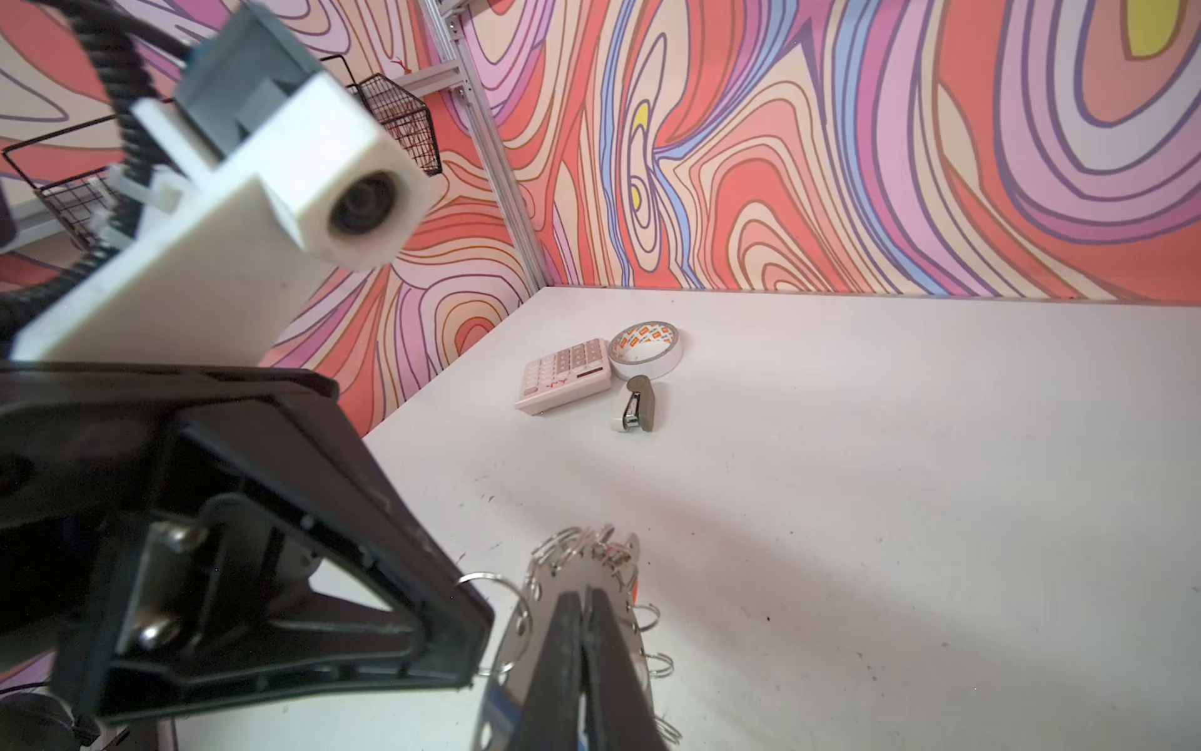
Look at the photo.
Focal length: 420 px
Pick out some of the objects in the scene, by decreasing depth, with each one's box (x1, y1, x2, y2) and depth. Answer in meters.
pink calculator: [515, 338, 611, 414]; 0.527 m
roll of tape: [608, 321, 682, 380]; 0.521 m

